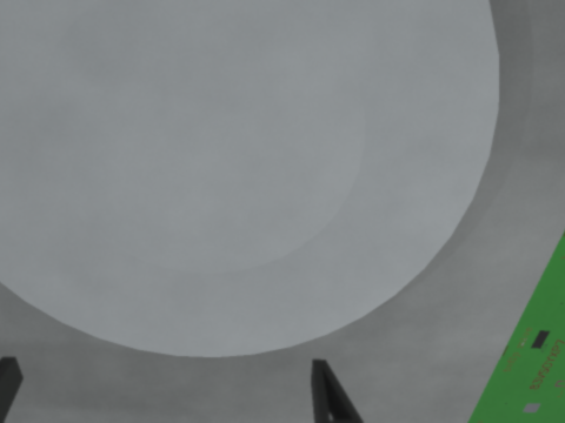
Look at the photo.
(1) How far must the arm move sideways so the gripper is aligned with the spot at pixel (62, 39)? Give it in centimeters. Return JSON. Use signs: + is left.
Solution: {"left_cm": 5.9}
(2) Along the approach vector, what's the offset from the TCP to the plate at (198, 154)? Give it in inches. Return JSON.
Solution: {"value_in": 5.0}
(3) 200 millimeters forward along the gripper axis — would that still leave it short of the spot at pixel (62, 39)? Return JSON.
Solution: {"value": false}
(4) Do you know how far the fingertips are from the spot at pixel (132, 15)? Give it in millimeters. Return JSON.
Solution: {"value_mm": 142}
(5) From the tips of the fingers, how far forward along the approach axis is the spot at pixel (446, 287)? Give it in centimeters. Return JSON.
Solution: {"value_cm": 13.8}
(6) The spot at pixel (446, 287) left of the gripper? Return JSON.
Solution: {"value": false}
